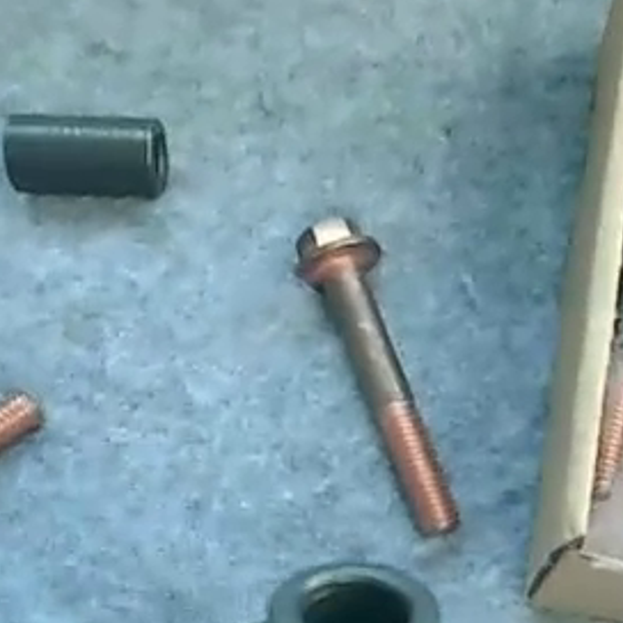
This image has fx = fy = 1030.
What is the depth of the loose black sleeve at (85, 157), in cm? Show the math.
Real size ≈ 1.7 cm
Endpoints: (85, 117), (85, 195)
Apparent size = 195 − 117 = 78 px
Distance from the camera = focal length × real size / apparent size = 1030 × 1.7 / 78 = 22.4 cm
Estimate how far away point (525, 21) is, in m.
0.27
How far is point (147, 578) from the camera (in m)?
0.22
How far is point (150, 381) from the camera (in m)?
0.23
